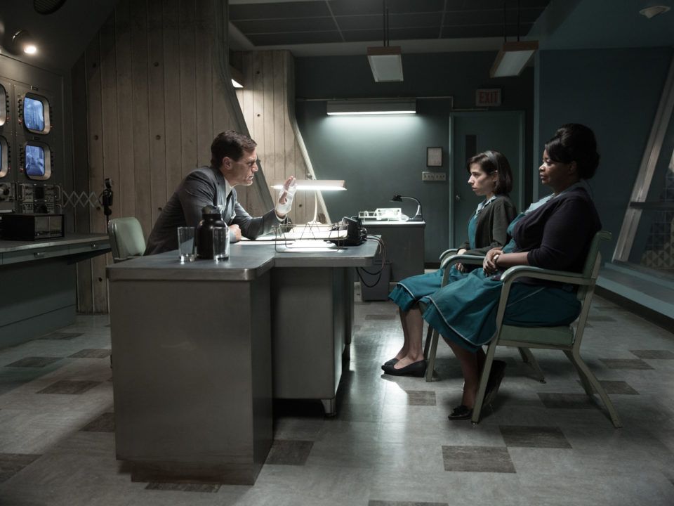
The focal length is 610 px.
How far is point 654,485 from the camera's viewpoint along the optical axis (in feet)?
7.26

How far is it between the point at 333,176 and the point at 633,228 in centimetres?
419

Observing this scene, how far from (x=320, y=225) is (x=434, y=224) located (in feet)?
16.6

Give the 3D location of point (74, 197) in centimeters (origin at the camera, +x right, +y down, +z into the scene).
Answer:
(-239, -50, 552)

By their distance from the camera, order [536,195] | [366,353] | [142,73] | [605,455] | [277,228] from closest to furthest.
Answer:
[605,455], [277,228], [366,353], [142,73], [536,195]

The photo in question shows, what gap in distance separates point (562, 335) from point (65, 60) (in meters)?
4.67

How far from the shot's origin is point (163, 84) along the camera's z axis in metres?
5.40

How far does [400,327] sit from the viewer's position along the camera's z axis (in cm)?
501

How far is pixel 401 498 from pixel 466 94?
7690 millimetres

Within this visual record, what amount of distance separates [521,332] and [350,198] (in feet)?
21.6

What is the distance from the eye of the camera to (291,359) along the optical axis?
2.83 metres

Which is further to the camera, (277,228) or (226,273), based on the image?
(277,228)

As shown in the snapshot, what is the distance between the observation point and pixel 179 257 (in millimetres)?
2511

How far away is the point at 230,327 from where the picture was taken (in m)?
2.19

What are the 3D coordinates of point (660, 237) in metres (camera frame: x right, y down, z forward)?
(3.64, -0.17, 6.84)

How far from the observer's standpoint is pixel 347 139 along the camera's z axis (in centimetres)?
913

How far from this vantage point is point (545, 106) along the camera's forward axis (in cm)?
716

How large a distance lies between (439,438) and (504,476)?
1.36 feet

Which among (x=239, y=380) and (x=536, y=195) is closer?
(x=239, y=380)

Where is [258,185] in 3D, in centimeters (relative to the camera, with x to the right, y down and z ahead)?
(-71, -61, 545)

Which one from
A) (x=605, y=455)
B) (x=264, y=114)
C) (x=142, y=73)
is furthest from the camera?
(x=264, y=114)

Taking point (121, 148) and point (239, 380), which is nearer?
point (239, 380)

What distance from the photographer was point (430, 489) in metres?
2.20
